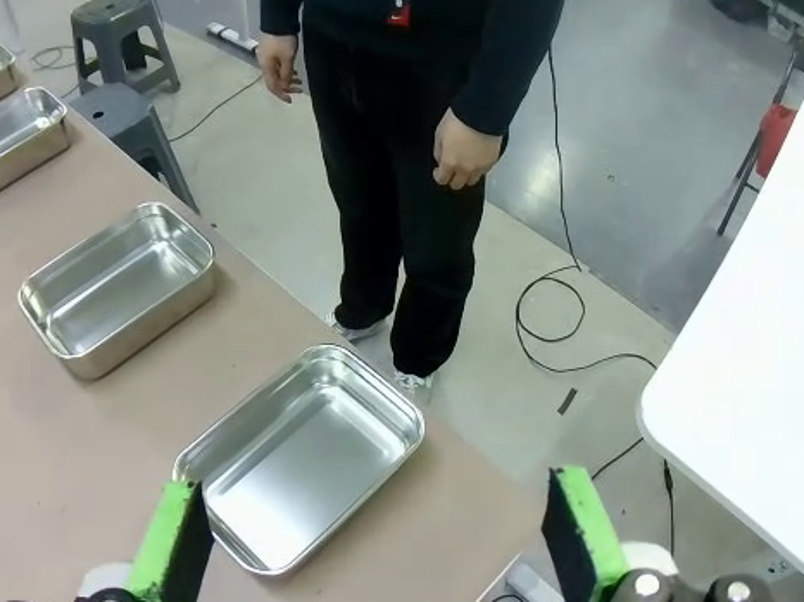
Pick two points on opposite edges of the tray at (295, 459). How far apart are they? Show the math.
Actual span: about 12.8 cm
Edges: (245, 400), (353, 512)
Span in the image = sqrt((353 - 245)^2 + (512 - 400)^2) = 156 px
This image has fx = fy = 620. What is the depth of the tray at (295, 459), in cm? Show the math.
Depth = focal length * actual span / span in the image = 620 * 12.8 / 156 = 50.9 cm
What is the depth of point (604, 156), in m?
2.15
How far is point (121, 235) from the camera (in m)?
0.63
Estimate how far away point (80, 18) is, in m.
2.00
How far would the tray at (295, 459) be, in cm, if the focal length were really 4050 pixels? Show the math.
Depth = focal length * actual span / span in the image = 4050 * 12.8 / 156 = 332.3 cm
